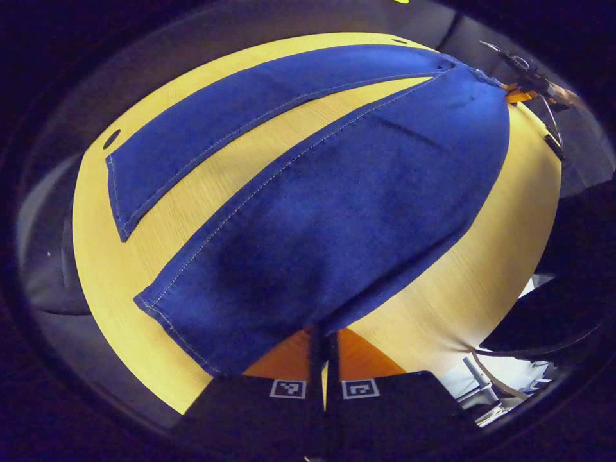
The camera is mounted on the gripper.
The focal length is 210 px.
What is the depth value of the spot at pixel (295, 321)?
roughly 0.149 meters
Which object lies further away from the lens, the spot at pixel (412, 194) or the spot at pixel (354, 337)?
the spot at pixel (412, 194)
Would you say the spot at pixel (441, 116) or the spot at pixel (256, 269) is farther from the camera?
the spot at pixel (441, 116)
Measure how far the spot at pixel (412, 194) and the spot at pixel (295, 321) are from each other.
roughly 0.161 meters
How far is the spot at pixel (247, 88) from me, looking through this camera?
roughly 0.222 meters
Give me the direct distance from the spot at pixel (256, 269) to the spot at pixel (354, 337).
roughly 0.097 meters
